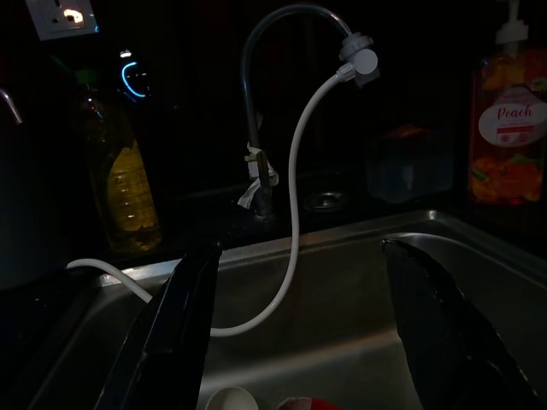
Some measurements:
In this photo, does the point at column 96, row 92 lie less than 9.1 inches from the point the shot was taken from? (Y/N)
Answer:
N
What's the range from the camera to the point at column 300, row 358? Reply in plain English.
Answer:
Measured from the camera, the point at column 300, row 358 is 20.1 inches away.
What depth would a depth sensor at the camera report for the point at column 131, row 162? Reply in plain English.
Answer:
Looking through the camera, the point at column 131, row 162 is about 18.5 inches away.
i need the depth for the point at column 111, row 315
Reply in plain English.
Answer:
The z-distance from the camera to the point at column 111, row 315 is 16.7 inches.
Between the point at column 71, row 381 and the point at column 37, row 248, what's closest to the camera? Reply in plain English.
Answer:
Comparing the point at column 71, row 381 and the point at column 37, row 248, the smaller distance from the camera belongs to the point at column 71, row 381.
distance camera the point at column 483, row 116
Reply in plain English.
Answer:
The depth of the point at column 483, row 116 is 17.4 inches.
